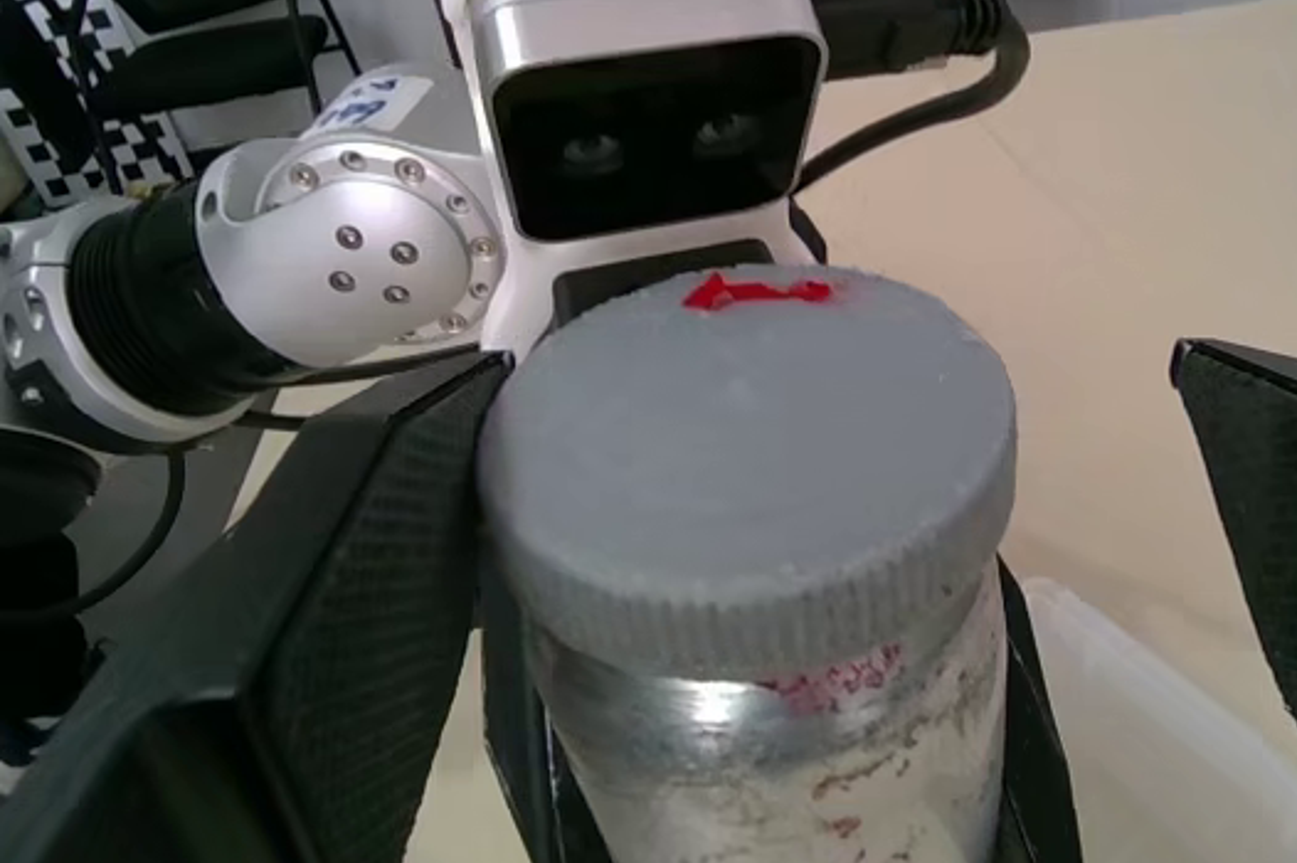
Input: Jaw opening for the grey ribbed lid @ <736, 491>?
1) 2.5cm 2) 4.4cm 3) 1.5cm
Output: 2)
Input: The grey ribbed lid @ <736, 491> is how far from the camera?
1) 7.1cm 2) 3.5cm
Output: 1)
